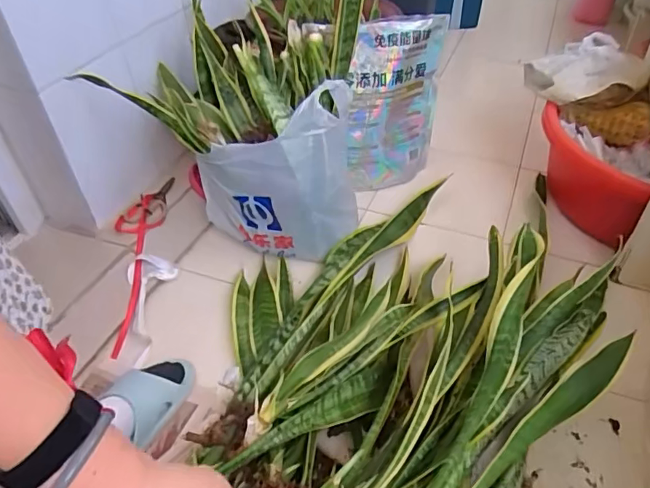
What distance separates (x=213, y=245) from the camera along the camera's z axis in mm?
1039

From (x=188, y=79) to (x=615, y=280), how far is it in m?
0.915

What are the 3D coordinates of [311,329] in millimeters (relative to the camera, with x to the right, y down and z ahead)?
(-20, 137, 827)

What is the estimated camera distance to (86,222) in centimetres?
102.7

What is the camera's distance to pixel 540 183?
1.125 meters

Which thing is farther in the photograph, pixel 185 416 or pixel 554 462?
pixel 185 416

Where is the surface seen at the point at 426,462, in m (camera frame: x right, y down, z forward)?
(0.120, 0.256, 0.587)

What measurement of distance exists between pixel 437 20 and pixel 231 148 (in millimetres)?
491

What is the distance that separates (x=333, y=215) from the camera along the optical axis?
0.960 m

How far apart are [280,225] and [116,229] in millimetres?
313

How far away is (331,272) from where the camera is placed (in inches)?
36.28

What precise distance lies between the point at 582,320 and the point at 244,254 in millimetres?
628

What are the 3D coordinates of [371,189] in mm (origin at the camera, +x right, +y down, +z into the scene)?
(109, -123, 1177)

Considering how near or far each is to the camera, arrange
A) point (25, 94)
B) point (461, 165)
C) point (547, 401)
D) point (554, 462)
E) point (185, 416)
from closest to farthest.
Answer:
point (547, 401) → point (554, 462) → point (185, 416) → point (25, 94) → point (461, 165)

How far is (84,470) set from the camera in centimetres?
34.3

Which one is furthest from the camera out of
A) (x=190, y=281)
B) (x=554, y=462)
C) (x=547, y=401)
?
(x=190, y=281)

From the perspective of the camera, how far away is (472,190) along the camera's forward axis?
1.208 meters

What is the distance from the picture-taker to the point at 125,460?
358 millimetres

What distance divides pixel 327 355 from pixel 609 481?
442mm

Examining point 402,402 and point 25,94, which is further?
point 25,94

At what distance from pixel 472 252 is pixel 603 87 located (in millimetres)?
437

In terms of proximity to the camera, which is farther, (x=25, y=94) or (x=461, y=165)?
(x=461, y=165)

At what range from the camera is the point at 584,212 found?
1039 mm
